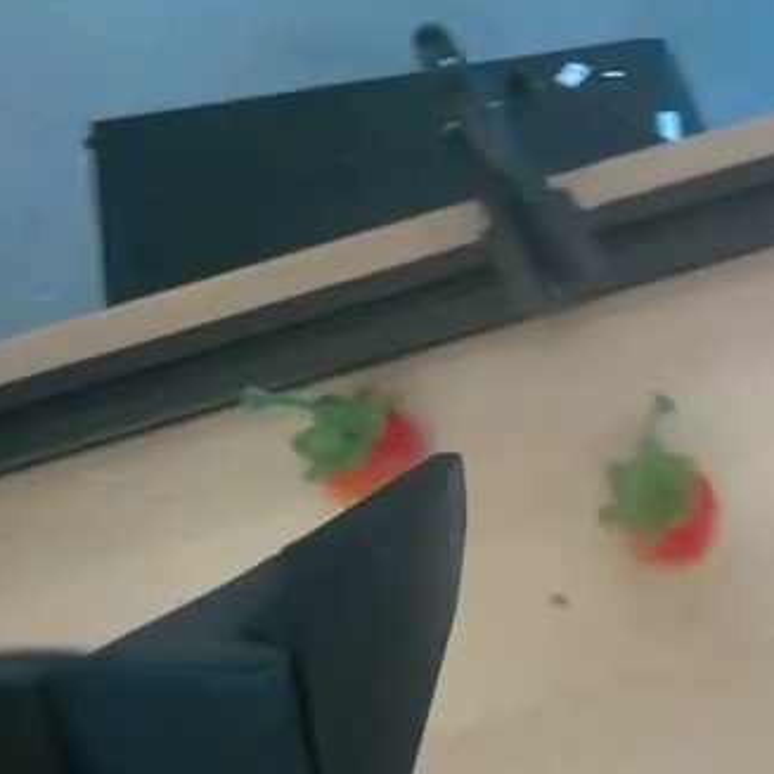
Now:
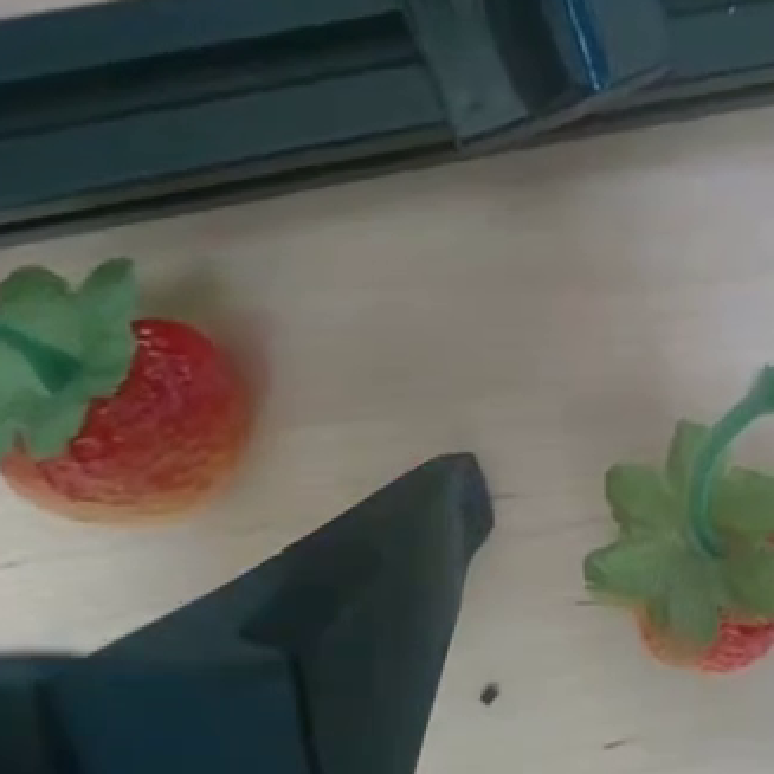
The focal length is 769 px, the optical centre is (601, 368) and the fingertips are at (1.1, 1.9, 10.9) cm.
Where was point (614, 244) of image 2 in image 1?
[606, 355]
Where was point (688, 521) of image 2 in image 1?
[647, 486]
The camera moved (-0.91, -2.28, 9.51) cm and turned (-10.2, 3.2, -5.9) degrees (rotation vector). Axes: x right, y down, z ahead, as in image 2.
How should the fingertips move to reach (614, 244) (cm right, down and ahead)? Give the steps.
In image 1: (606, 355)
Lens distortion: small
With the camera's turn undone = (606, 355) rotated by (10.2, -3.2, 5.9) degrees = (571, 215)
Disparity in x = 571 - 614 = -43 px
Pixels from centre = 571 - 601 = -30 px
Depth = (focal length * move right - pixels from centre * move ahead) / disparity = (769 * (-0.91) - (-30) * 9.51) / (-43) = (-699.79 - (-285.3)) / (-43) = -414.49 / (-43) = 9.6 cm
Right of the camera = (x - centre x) * depth / focal length = (614 - 601) * 9.6 / 769 = 0.2 cm
Down from the camera = (y - centre y) * depth / focal length = (244 - 368) * 9.6 / 769 = -1.5 cm
Offset = (right, down, depth) - fingertips = (0.2, -1.5, 9.6) - (1.1, 1.9, 10.9) = (-0.9, -3.4, -1.3) cm
Would closing now pinch that exact spot? no
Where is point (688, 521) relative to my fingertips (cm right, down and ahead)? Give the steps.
In image 1: (647, 486)
Lens distortion: small
With the camera's turn undone = (647, 486) rotated by (10.2, -3.2, 5.9) degrees = (598, 350)
Disparity in y = 350 - 521 = -171 px
Pixels from centre = 350 - 368 = -18 px
Depth = (focal length * move down - pixels from centre * move ahead) / disparity = (769 * (-2.28) - (-18) * 9.51) / (-171) = (-1753.32 - (-171.18)) / (-171) = -1582.14 / (-171) = 9.3 cm
Right of the camera = (x - centre x) * depth / focal length = (688 - 601) * 9.3 / 769 = 1.1 cm
Down from the camera = (y - centre y) * depth / focal length = (521 - 368) * 9.3 / 769 = 1.9 cm
Offset = (right, down, depth) - fingertips = (1.1, 1.9, 9.3) - (1.1, 1.9, 10.9) = (0.0, 0.0, -1.6) cm
Would closing now pinch that exact spot? yes
